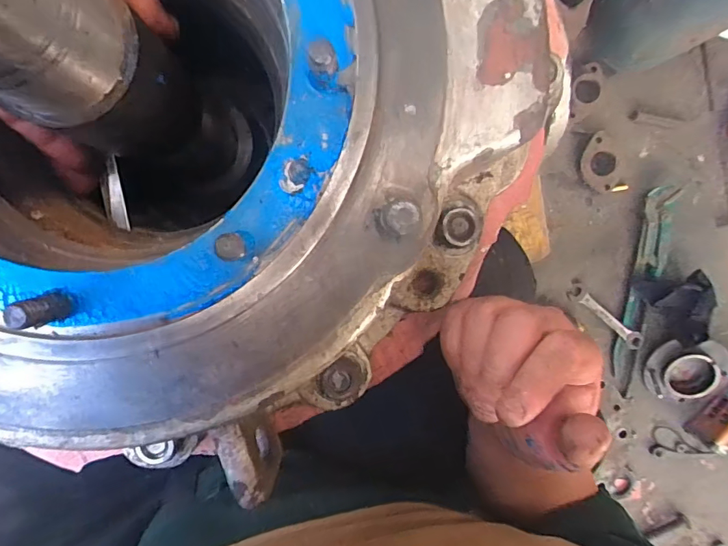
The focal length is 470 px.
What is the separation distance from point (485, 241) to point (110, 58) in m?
0.238

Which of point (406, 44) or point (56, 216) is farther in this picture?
point (56, 216)

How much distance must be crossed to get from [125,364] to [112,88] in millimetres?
123

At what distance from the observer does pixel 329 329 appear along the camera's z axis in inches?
8.85

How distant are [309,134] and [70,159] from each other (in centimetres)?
16.8

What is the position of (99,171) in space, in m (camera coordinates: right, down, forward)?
(-0.171, -0.065, 0.301)

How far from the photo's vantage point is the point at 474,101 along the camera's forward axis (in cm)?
22.2

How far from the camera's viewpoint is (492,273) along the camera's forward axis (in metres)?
0.413

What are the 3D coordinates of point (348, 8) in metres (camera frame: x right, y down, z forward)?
(-0.007, -0.121, 0.213)

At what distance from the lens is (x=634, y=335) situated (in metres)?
0.929

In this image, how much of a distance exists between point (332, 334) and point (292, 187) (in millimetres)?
72

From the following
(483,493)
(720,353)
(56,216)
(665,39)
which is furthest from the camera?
(720,353)

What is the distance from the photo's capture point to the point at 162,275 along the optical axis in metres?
0.219

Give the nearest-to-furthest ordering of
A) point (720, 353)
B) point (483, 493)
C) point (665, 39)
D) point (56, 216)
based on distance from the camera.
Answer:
point (56, 216) → point (483, 493) → point (665, 39) → point (720, 353)

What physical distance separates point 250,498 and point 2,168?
9.67 inches

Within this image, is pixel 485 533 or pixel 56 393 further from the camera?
pixel 485 533

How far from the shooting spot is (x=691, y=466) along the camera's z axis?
39.00 inches

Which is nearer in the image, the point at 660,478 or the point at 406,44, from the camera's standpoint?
the point at 406,44

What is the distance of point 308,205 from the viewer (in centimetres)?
21.8

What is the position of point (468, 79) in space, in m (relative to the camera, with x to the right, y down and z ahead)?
(0.049, -0.091, 0.221)

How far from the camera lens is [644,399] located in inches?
37.30

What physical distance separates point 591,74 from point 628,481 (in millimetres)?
821

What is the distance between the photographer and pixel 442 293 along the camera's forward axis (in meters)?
0.301
